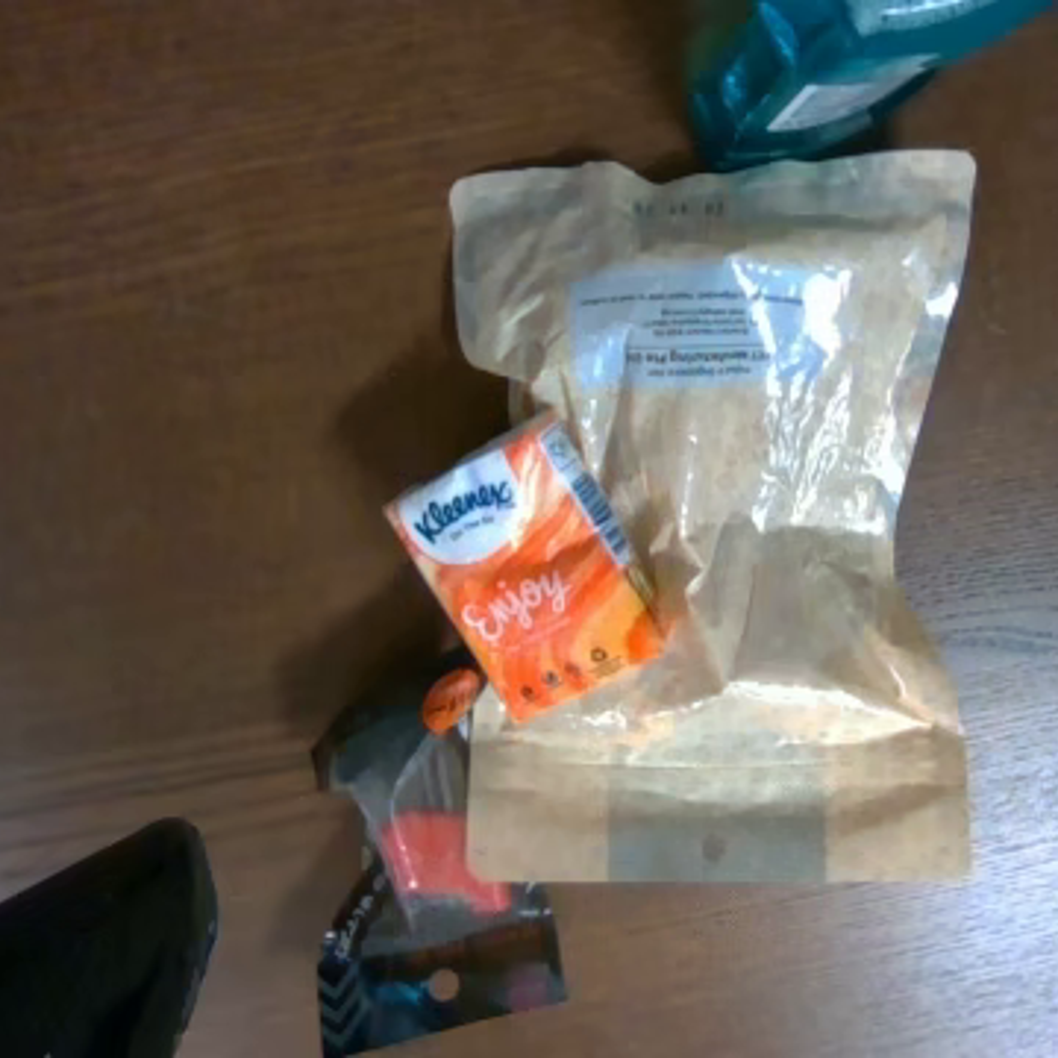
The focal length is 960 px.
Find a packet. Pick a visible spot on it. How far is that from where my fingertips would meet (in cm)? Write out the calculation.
Where the fingertips would meet: at (665, 876), depth ≈ 9.5 cm
Packet: at (706, 310), depth ≈ 26.0 cm
Ahead = object depth - fingertip depth = 26.0 - 9.5 = 16.5 cm
Right of the fingertips ≈ 1.1 cm
Down from the fingertips ≈ -9.4 cm
Distance = √(ahead² + right² + down²) = √(16.5² + 1.1² + (-9.4)²) = 19.0 cm
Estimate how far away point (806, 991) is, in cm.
34.8
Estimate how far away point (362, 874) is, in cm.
32.2
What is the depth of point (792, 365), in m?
0.272
